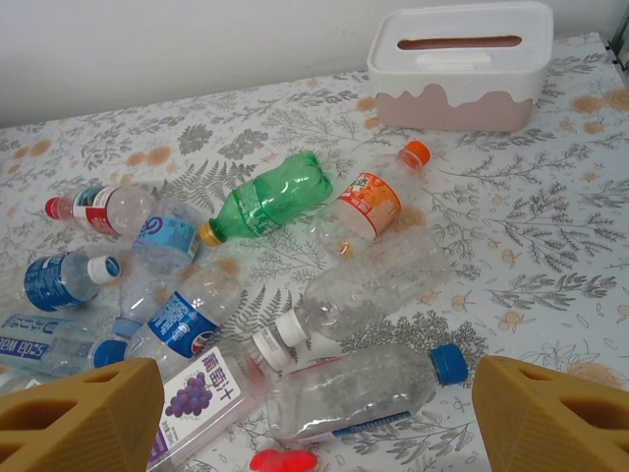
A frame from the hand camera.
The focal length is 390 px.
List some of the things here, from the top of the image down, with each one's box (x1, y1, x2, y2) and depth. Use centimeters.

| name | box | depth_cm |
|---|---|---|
| white tissue box | [368, 2, 553, 132] | 39.9 |
| clear plastic bottle | [309, 141, 430, 259] | 42.5 |
| green plastic bottle | [199, 151, 332, 246] | 41.7 |
| clear plastic bottle | [45, 186, 155, 239] | 45.5 |
| clear plastic bottle | [112, 200, 204, 339] | 42.7 |
| clear plastic bottle | [276, 226, 451, 346] | 36.1 |
| clear plastic bottle | [0, 251, 121, 312] | 42.4 |
| clear plastic bottle | [126, 263, 243, 381] | 36.1 |
| clear plastic bottle | [0, 315, 127, 377] | 38.0 |
| clear plastic bottle | [147, 328, 292, 472] | 33.4 |
| clear plastic bottle | [266, 344, 468, 443] | 30.3 |

